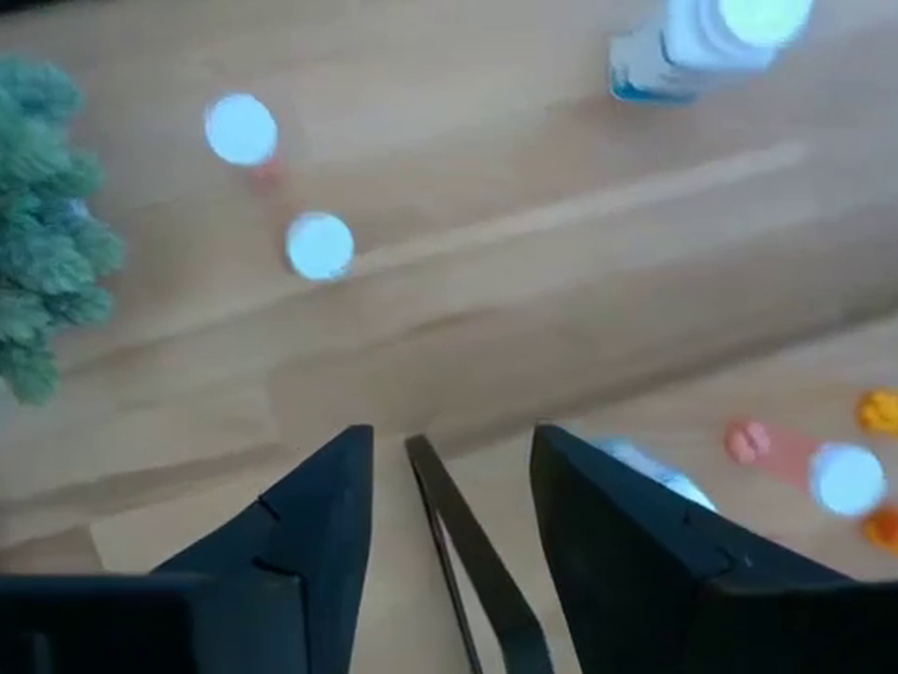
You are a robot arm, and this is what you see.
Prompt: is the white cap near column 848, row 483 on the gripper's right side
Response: yes

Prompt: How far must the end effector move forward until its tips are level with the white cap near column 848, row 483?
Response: 0.106 m

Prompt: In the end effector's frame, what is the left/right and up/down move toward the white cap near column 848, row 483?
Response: 0.168 m to the right and 0.077 m down

